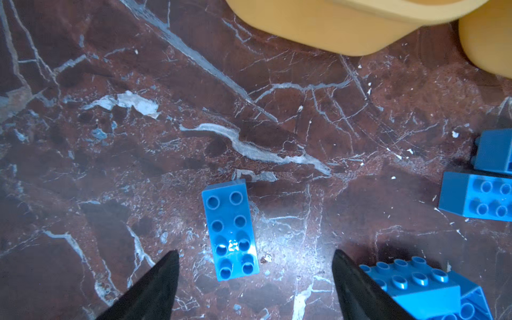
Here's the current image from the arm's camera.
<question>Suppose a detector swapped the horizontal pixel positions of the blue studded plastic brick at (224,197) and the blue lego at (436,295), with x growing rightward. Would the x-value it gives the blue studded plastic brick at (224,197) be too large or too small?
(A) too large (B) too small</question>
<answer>(A) too large</answer>
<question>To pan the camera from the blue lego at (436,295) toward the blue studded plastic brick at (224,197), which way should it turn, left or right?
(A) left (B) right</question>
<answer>(A) left</answer>
